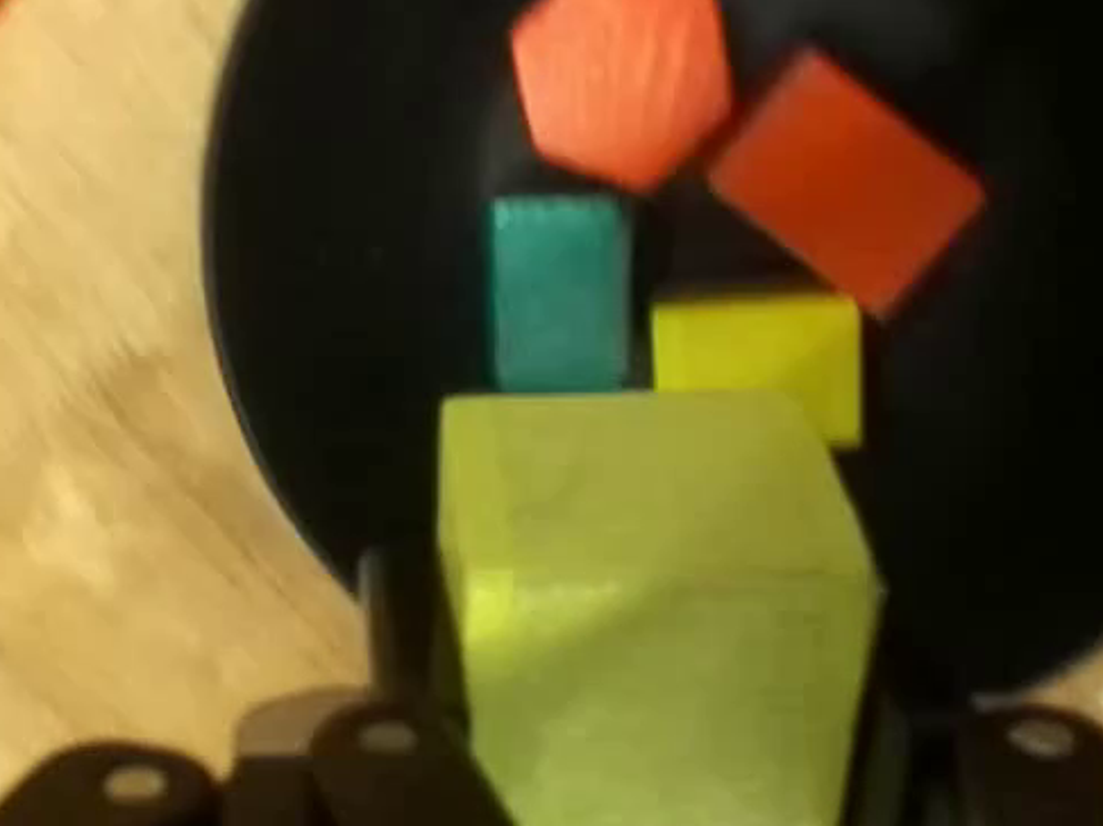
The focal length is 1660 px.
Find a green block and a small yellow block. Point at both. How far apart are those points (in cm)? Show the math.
Green block: pixel (559, 296), depth: about 29.4 cm
Small yellow block: pixel (761, 346), depth: about 29.0 cm
Difference across the image: about 3.6 cm
Depth difference = 29.4 - 29.0 = 0.4 cm
Distance = sqrt(difference across the image^2 + depth difference^2) = sqrt(3.6^2 + 0.4^2) = 3.6 cm
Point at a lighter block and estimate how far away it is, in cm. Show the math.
Pixel: (620, 71)
Edges: (514, 29), (732, 107)
Size in the image = sqrt((732 - 514)^2 + (107 - 29)^2) = 232 px
Actual size: about 3.9 cm
Distance from the camera = focal length * actual size / size in the image = 1660 * 3.9 / 232 = 27.9 cm
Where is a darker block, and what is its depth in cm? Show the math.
Pixel: (847, 180)
Edges: (752, 111), (938, 260)
Size in the image = sqrt((938 - 752)^2 + (260 - 111)^2) = 238 px
Actual size: about 4.0 cm
Distance from the camera = focal length * actual size / size in the image = 1660 * 4.0 / 238 = 27.9 cm
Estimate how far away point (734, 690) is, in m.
0.144
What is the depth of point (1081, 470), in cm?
28.2
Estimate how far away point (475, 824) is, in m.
0.114
